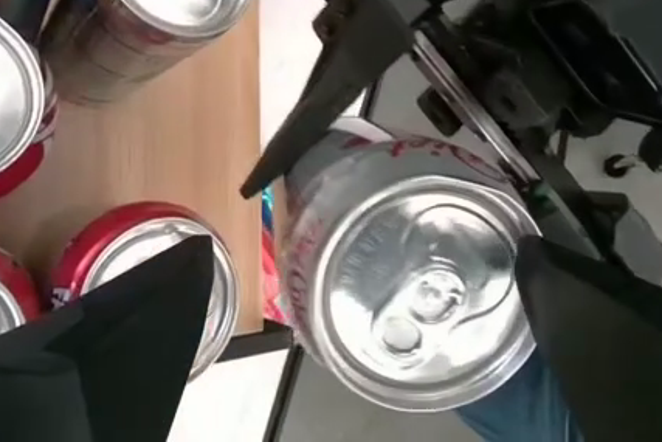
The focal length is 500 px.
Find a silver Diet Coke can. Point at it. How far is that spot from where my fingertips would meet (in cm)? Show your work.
Where the fingertips would meet: at (362, 255), depth: about 11.0 cm
Silver Diet Coke can: at (413, 222), depth: about 11.1 cm
Forward = object depth - fingertip depth = 11.1 - 11.0 = 0.1 cm
Right of the fingertips: about 1.1 cm
Down from the fingertips: about -0.7 cm
Total distance = sqrt(forward^2 + right^2 + down^2) = sqrt(0.1^2 + 1.1^2 + (-0.7)^2) = 1.3 cm
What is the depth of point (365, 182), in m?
0.11
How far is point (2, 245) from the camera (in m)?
0.24
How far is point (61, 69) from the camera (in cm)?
22.7
